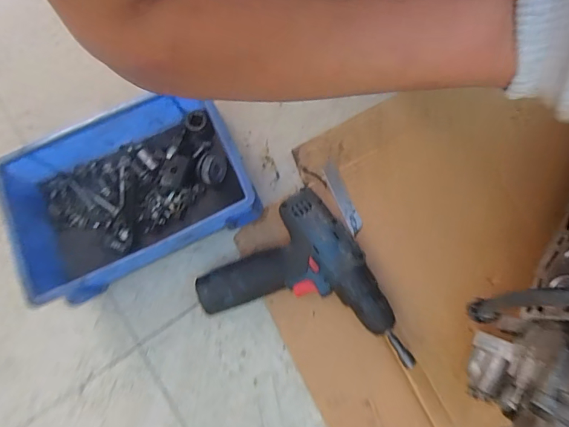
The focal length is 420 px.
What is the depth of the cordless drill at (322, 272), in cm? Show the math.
Edge pixels: (279, 213), (415, 364)
Actual size ≈ 22.7 cm
Size in pixels = √((415 - 279)² + (364 - 213)²) = 203 px
Depth = focal length × actual size / size in pixels = 420 × 22.7 / 203 = 47.0 cm
